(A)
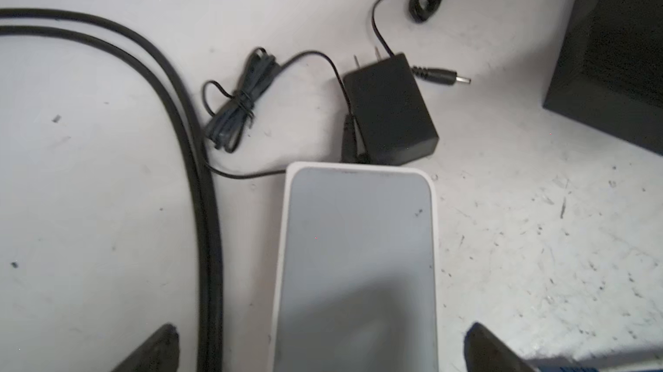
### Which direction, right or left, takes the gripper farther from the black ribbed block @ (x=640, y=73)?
Left.

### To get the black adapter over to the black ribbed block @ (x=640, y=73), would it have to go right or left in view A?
Right.

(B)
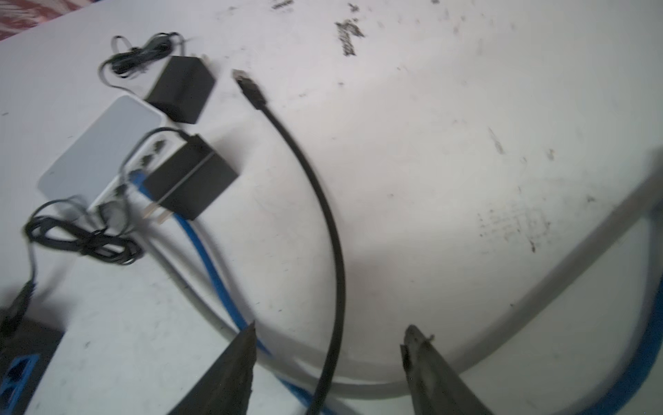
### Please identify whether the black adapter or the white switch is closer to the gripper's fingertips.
The black adapter.

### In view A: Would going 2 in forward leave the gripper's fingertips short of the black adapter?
Yep.

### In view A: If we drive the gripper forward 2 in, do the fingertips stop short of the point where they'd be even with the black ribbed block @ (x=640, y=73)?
Yep.

